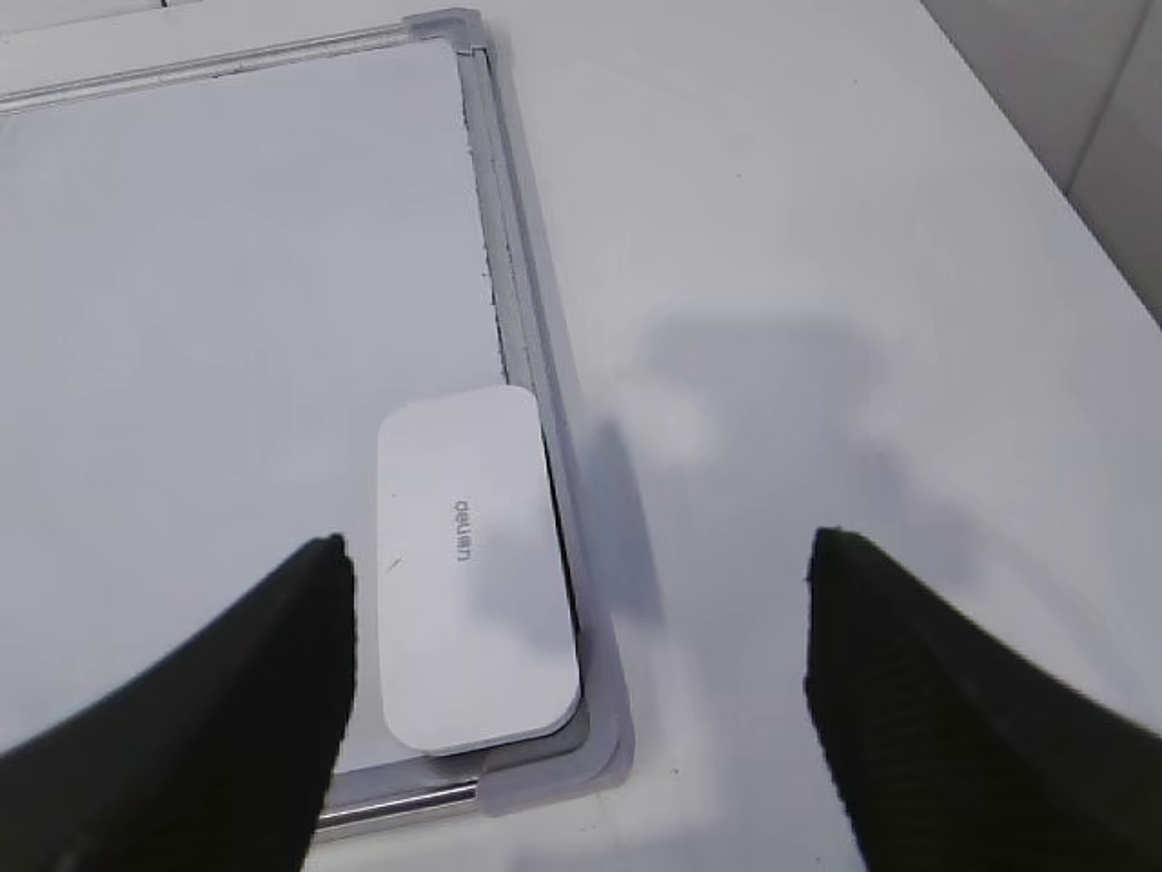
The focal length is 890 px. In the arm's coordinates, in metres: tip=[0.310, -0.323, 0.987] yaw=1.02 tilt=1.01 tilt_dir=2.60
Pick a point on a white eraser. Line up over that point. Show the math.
White eraser: pixel (469, 565)
Where the gripper would land: (574, 818)
Offset right in the image ≈ -0.034 m
Offset up in the image ≈ 0.071 m
Image right, in the arm's axes = (cos(yaw), sin(yaw)) = (cos(1.02), sin(1.02)) = (0.523, 0.852)
Image up, in the arm's axes = (-sin(yaw), cos(yaw)) = (-0.852, 0.523)
Move = offset right · image right + offset up · image up = -0.034 · (0.523, 0.852) + 0.071 · (-0.852, 0.523) = (-0.078, 0.008) m
Goal = tip + move = (0.310, -0.323) + (-0.078, 0.008) = (0.232, -0.315) m
Distance to move = √((-0.078)² + 0.008²) = 0.078 m
Lined up before the move (within 0.02 m)? 0.078 ≥ 0.02, so no
